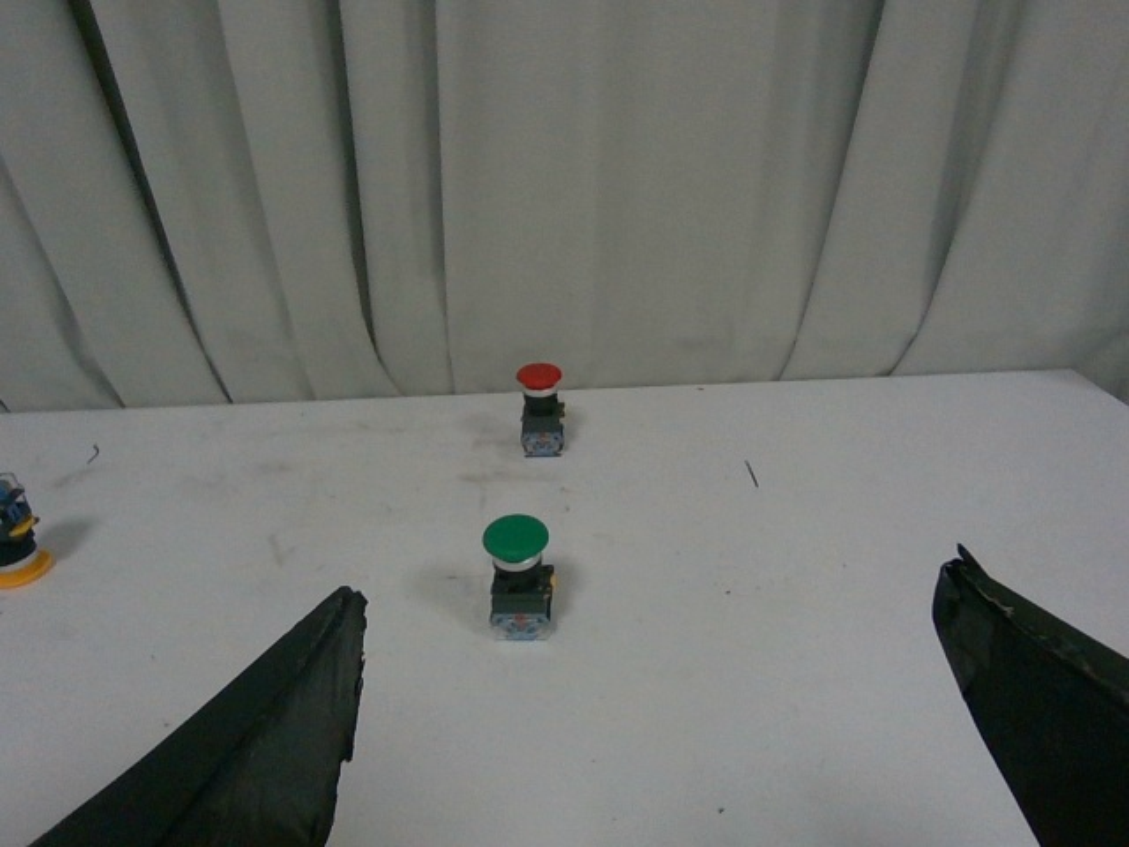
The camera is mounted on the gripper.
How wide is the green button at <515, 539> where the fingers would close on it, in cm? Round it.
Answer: approx. 4cm
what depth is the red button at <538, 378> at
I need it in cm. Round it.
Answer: approx. 58cm
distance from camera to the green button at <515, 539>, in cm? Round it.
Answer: approx. 40cm
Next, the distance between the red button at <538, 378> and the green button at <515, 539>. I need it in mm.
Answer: approx. 209mm
